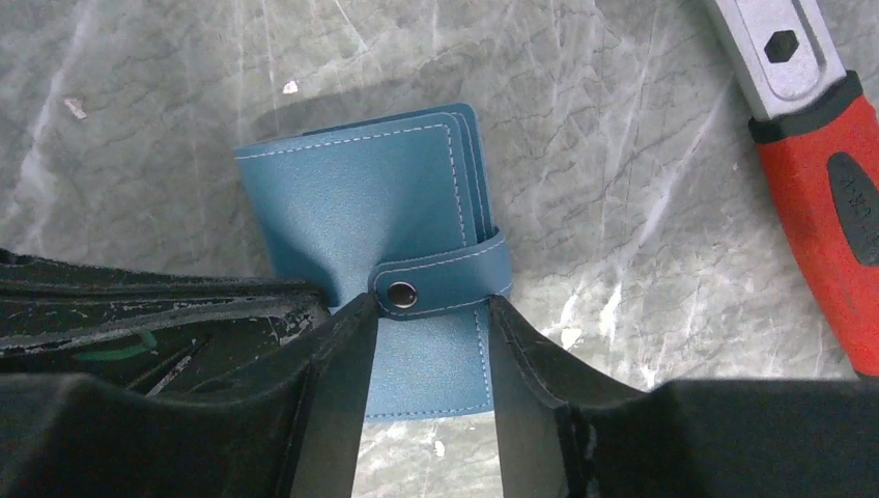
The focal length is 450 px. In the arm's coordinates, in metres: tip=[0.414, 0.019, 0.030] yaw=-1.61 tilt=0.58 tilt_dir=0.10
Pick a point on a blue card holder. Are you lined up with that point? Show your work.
Blue card holder: at (367, 191)
Spot straight below the gripper: (430, 303)
Offset right in the picture ~ -0.019 m
Offset up in the picture ~ 0.037 m
Picture right, in the arm's axes = (cos(yaw), sin(yaw)) = (cos(-1.61), sin(-1.61)) = (-0.039, -0.999)
Picture up, in the arm's axes = (-sin(yaw), cos(yaw)) = (0.999, -0.039)
Move = offset right * picture right + offset up * picture up = -0.019 * (-0.039, -0.999) + 0.037 * (0.999, -0.039) = (0.038, 0.018) m
New position = tip + move = (0.414, 0.019) + (0.038, 0.018) = (0.452, 0.037) m
Length of the move = sqrt(0.038**2 + 0.018**2) = 0.042 m
Lined up (within 0.02 m)? 0.042 >= 0.02, so no
